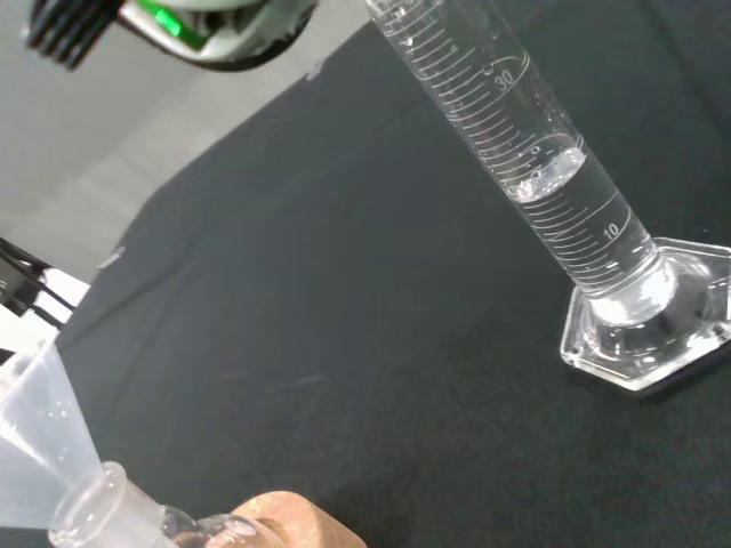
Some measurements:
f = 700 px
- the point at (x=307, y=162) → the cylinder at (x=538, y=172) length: 43 cm.
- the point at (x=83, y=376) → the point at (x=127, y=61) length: 137 cm.
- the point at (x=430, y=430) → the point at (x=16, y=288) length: 359 cm.
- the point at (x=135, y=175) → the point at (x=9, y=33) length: 48 cm.
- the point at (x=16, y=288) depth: 341 cm.
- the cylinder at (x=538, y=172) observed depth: 19 cm.
